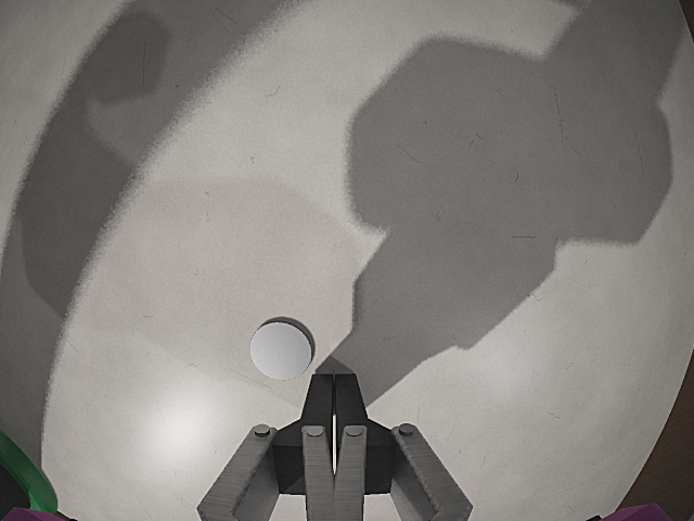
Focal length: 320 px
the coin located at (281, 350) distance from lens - 12 cm
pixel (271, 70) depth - 11 cm
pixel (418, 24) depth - 11 cm
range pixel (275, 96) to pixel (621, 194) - 17 cm
